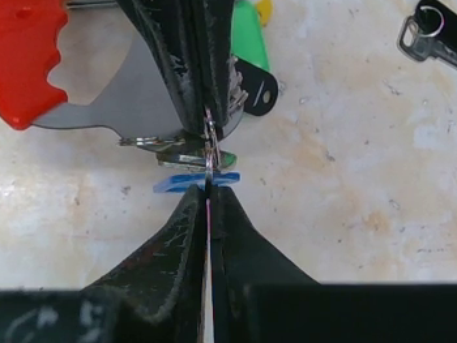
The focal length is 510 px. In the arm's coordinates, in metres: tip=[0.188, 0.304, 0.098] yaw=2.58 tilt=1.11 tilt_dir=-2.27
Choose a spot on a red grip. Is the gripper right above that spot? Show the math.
Red grip: pixel (26, 18)
Going straight down, the gripper lands at: (162, 212)
Error right in the image ≈ -0.061 m
Error up in the image ≈ 0.068 m
Image right, in the arm's axes = (cos(yaw), sin(yaw)) = (cos(2.58), sin(2.58)) = (-0.846, 0.533)
Image up, in the arm's axes = (-sin(yaw), cos(yaw)) = (-0.533, -0.846)
Move = error right × image right + error up × image up = -0.061 × (-0.846, 0.533) + 0.068 × (-0.533, -0.846) = (0.015, -0.090) m
Target = tip + move = (0.188, 0.304) + (0.015, -0.090) = (0.203, 0.214) m
Distance to move = √(0.015² + (-0.090)²) = 0.091 m
Lined up (within 0.02 m)? 0.091 ≥ 0.02, so no
